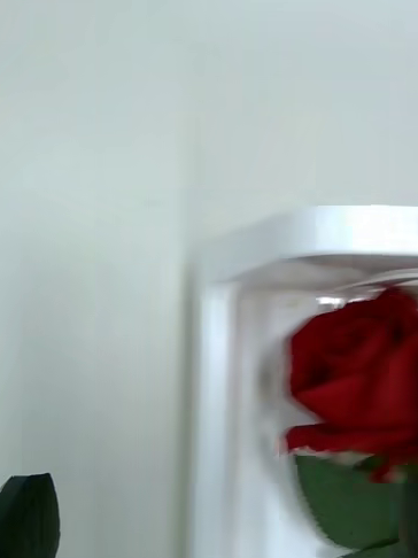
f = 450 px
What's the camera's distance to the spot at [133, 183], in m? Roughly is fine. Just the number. 0.25
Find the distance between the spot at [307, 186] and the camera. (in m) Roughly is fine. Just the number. 0.25
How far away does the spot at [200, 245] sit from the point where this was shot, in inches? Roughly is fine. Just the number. 10
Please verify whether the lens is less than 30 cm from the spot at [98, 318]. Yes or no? Yes.
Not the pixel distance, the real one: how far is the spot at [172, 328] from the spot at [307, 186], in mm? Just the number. 107
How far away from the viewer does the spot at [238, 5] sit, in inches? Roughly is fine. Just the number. 10
